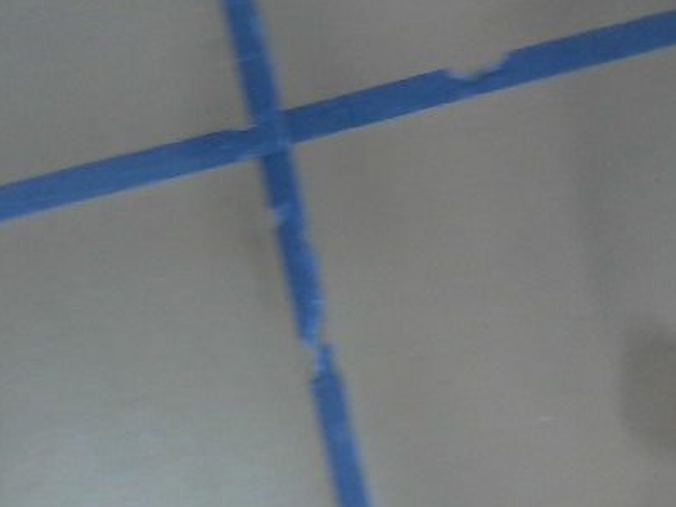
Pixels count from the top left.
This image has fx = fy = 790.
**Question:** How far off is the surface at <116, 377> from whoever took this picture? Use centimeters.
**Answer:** 22.7

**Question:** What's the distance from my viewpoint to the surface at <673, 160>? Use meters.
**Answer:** 0.234

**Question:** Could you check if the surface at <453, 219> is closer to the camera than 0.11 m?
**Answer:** nope

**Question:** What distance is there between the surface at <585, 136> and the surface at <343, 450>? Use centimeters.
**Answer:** 11.6

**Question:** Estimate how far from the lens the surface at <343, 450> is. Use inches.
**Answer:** 9.2

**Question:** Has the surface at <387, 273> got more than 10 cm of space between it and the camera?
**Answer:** yep

